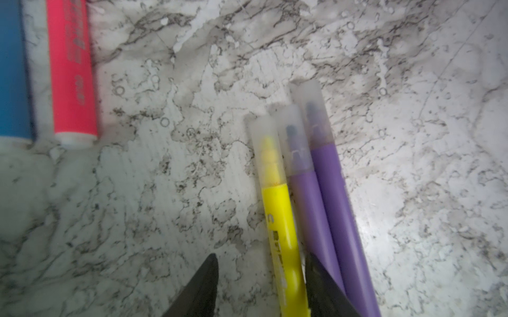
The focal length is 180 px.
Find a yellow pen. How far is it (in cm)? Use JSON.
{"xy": [290, 282], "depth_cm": 9.0}
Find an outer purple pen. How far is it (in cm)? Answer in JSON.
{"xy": [305, 93], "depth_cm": 11.2}
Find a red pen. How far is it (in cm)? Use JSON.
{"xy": [75, 116], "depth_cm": 8.8}
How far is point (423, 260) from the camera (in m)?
0.112
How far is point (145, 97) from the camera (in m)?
0.103
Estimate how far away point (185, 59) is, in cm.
10.7
